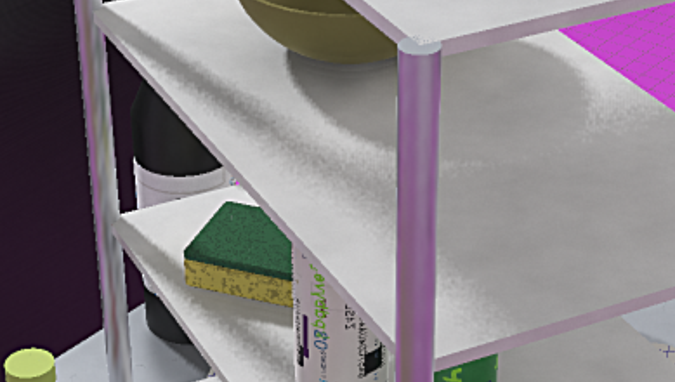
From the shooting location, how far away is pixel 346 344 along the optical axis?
971 mm

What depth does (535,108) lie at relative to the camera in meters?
1.01

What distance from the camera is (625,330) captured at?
110.3 cm

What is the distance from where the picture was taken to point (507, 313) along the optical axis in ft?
2.75

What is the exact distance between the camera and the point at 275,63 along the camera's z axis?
1.07m

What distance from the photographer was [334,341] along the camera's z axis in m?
0.97
